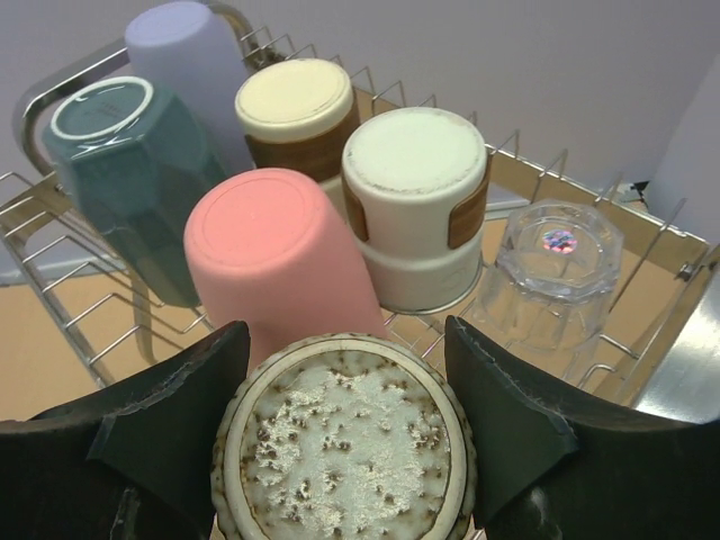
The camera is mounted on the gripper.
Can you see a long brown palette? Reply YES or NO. NO
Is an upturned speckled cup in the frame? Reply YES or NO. YES
